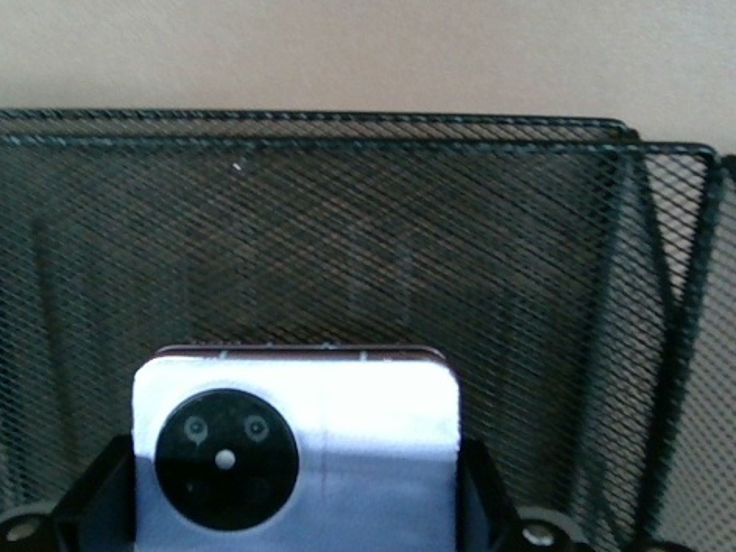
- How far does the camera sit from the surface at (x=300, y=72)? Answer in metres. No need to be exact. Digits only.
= 0.21
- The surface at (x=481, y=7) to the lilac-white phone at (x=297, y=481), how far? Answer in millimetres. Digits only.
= 161
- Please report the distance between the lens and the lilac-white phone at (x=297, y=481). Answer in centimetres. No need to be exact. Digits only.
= 14
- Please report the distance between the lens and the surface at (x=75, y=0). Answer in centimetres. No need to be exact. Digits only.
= 20
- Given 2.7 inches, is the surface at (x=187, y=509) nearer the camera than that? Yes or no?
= No.
